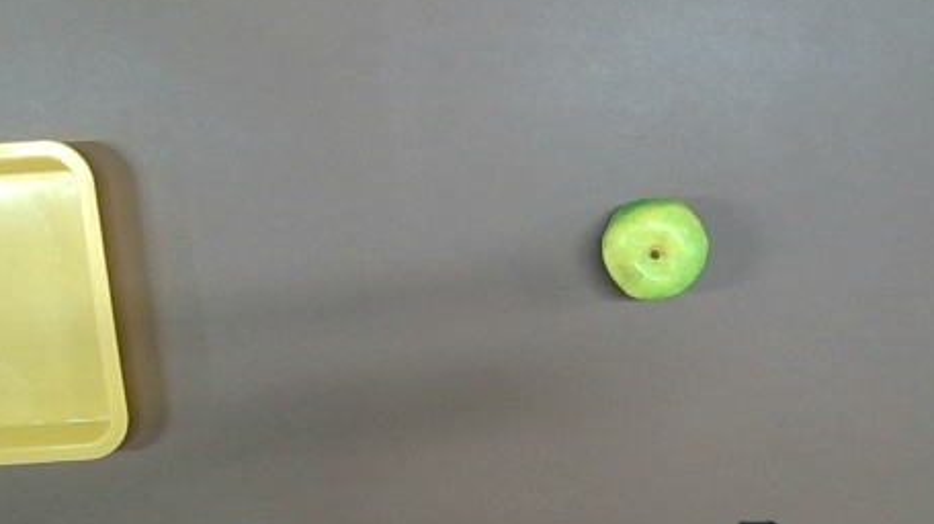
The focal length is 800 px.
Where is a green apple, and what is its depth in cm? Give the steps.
Pixel: (656, 238)
Edges: (603, 249), (707, 249)
Size in the image = 707 − 603 = 104 px
Physical size ≈ 7.7 cm
Distance = focal length × physical size / size in the image = 800 × 7.7 / 104 = 59.2 cm
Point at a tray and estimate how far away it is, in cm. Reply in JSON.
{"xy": [9, 359], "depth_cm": 66.9}
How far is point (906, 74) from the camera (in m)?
0.624
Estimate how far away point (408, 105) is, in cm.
63.7
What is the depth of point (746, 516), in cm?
68.0
